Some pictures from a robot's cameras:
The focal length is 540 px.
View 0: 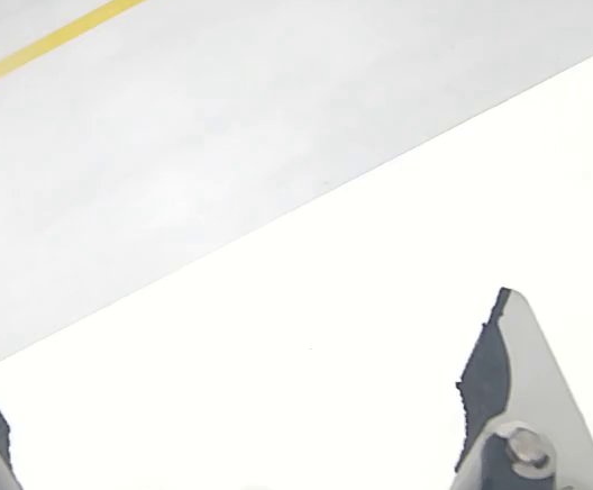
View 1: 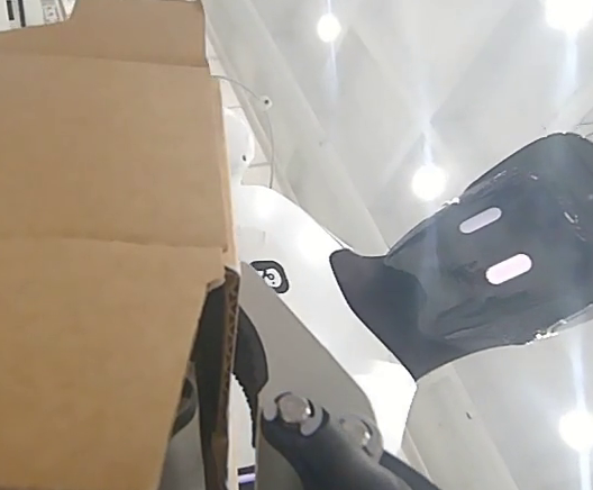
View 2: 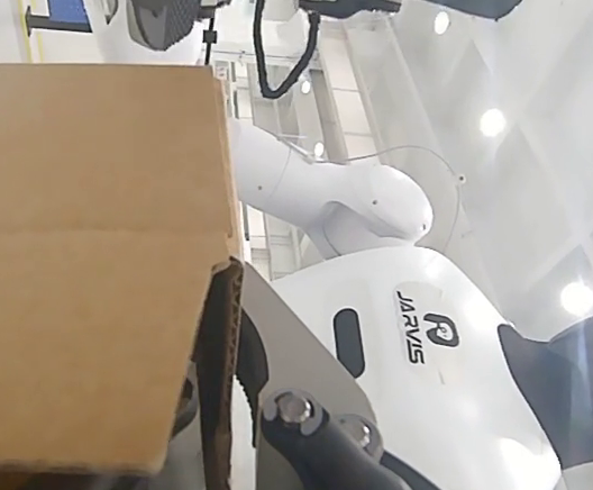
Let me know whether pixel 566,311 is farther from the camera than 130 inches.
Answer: Yes
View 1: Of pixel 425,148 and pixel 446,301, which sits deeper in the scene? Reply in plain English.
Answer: It would be pixel 425,148.
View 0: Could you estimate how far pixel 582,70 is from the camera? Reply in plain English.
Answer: About 16.9 inches from the camera.
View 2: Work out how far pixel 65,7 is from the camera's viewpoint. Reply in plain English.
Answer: About 122.0 inches.
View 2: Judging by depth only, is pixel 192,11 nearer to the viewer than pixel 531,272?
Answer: Yes
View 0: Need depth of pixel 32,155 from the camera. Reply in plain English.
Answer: Estimated at 56.0 inches.
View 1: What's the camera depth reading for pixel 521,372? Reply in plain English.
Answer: Somewhere near 174.1 inches.
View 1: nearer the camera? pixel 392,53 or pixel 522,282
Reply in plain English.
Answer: Going with pixel 522,282.
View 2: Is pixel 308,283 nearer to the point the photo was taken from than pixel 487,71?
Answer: Yes
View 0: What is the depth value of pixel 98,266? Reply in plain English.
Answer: It's 46.2 inches away.
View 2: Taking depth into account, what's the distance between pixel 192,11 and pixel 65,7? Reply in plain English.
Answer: Looks like 136.4 inches.
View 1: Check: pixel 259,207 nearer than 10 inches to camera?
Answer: No
